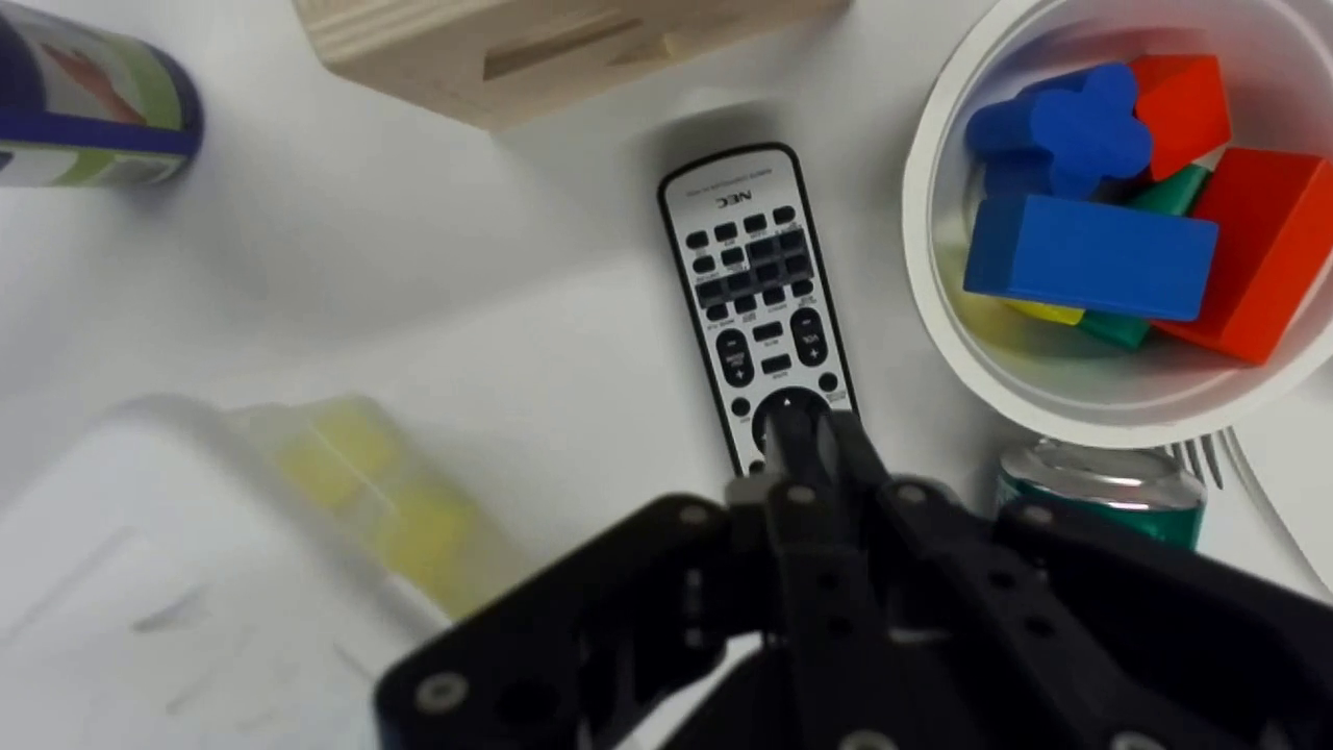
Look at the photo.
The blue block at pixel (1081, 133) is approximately 2.2 centimetres in width.
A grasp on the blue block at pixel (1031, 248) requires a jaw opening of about 3.0 centimetres.
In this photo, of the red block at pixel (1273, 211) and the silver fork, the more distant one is the silver fork.
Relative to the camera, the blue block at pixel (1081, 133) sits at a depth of 23.8 centimetres.
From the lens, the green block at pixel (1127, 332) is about 26.3 centimetres away.
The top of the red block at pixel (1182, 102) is 3.3 centimetres above the table.
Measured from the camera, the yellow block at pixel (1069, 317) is 26.1 centimetres away.
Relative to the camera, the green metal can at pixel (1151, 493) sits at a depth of 25.4 centimetres.
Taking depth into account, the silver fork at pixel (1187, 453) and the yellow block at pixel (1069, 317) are 9.1 centimetres apart.
